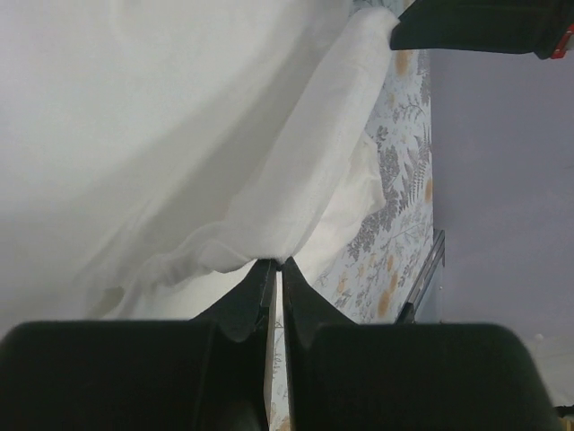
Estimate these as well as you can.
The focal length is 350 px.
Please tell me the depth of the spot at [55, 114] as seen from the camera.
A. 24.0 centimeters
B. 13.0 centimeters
B.
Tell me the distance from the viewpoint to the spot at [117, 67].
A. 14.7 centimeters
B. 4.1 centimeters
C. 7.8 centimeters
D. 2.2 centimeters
A.
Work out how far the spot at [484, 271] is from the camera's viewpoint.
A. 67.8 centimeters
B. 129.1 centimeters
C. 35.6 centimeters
A.
